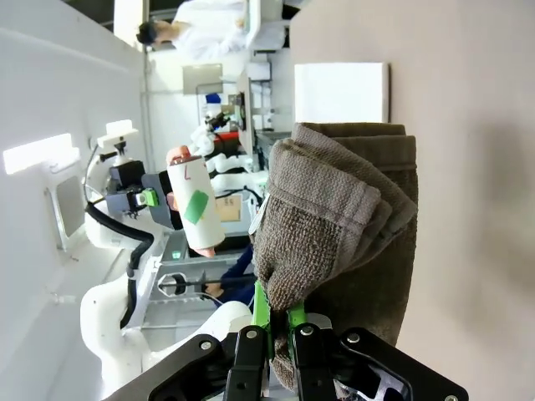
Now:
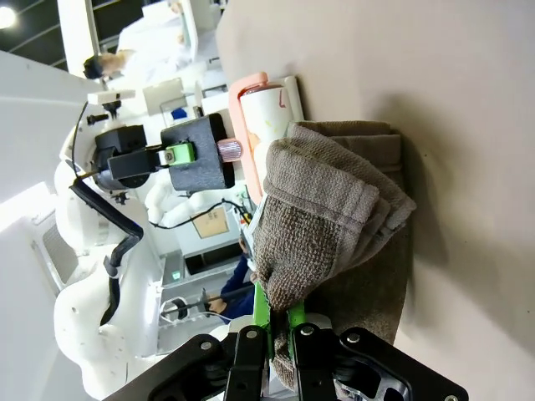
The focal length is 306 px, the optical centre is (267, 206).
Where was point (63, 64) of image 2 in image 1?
[110, 26]
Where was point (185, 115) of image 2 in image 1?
[218, 101]
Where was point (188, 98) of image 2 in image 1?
[225, 85]
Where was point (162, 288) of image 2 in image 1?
[160, 264]
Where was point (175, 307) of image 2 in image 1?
[174, 282]
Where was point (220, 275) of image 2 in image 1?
[221, 263]
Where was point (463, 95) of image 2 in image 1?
out of view
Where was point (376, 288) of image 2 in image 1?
moved
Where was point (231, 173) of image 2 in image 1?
hidden
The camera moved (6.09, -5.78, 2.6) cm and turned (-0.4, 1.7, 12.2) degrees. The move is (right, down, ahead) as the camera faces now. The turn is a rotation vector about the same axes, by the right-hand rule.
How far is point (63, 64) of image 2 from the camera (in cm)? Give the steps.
Same point in image 1: (110, 26)
Lens distortion: too large to triangulate
Depth ≈ 403.1 cm
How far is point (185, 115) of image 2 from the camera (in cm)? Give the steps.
Same point in image 1: (218, 101)
Lens distortion: small
Without the rotation = (218, 101) rotated by (0.4, -1.7, -12.2) degrees = (187, 112)
Parallax in y = 112 - 115 = -3 px, too small to triangulate
Depth ≈ 505.3 cm
